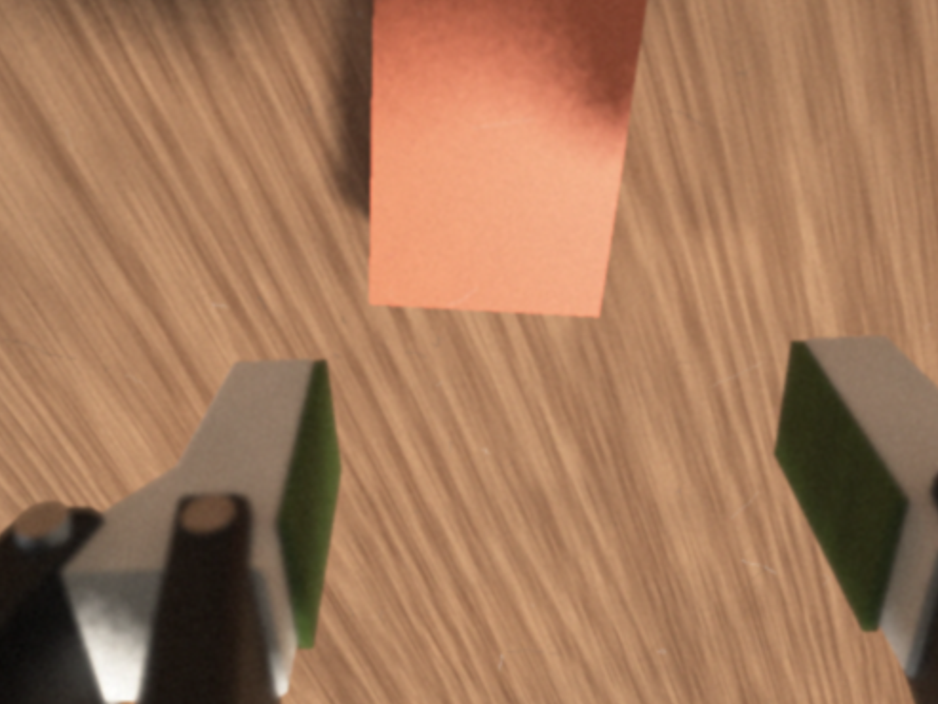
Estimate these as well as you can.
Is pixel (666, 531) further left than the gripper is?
No
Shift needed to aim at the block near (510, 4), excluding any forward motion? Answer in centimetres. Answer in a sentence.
That's 0.3 cm left and 3.7 cm up.
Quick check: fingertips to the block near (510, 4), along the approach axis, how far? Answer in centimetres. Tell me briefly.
5.9 cm forward.
